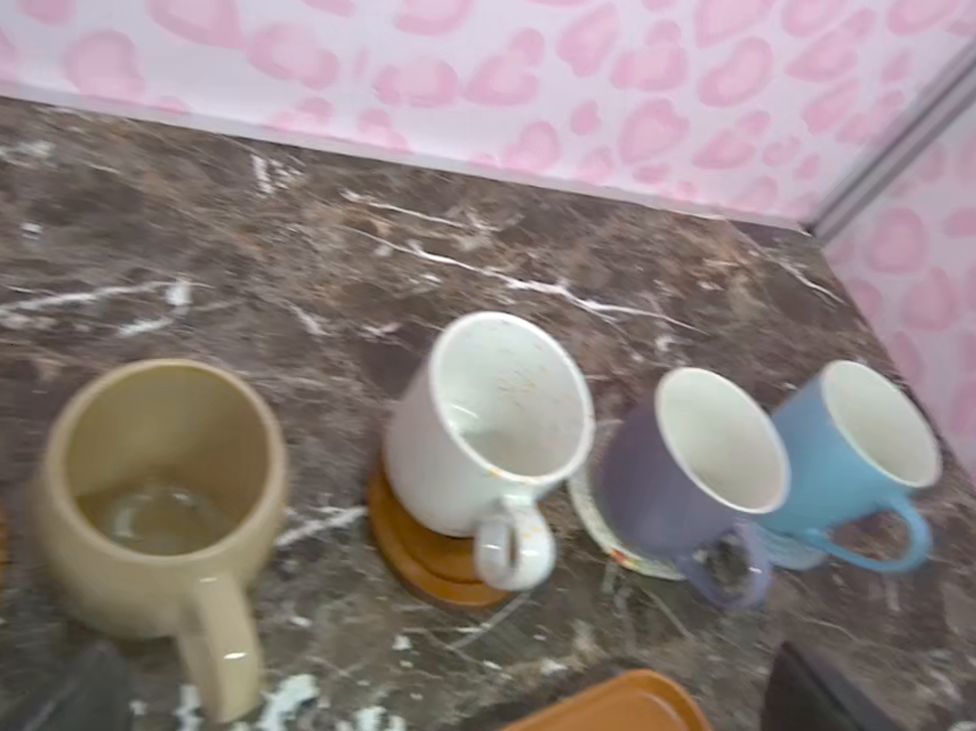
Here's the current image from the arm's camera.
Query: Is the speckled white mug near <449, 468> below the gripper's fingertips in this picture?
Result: No.
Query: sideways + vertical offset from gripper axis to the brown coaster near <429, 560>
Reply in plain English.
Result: In the end effector's frame, pointing the fingers straight at the brown coaster near <429, 560> calls for a shift of 0.3 centimeters left and 20.4 centimeters down.
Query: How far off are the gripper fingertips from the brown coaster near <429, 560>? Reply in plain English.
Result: Distance is 29.4 centimeters.
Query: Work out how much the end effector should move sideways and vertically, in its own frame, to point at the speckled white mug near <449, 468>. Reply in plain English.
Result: Move the gripper 0.7 centimeters right and 12.9 centimeters down.
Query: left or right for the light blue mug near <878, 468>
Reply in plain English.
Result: I'm going with right.
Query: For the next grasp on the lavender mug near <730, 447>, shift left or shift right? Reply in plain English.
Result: Right, I think.
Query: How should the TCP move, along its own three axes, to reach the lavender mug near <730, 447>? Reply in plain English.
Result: In the end effector's own frame, reaching the lavender mug near <730, 447> takes a move of 18.9 centimeters right, 18.8 centimeters down and 28.0 centimeters forward.
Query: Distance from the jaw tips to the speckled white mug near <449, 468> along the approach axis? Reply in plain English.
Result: Roughly 19.5 centimeters ahead of the tips.
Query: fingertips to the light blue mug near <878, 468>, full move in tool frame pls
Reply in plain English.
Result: The fingertips will meet the light blue mug near <878, 468> after a gripper-frame move of 26.3 centimeters right, 17.8 centimeters down and 24.9 centimeters forward.
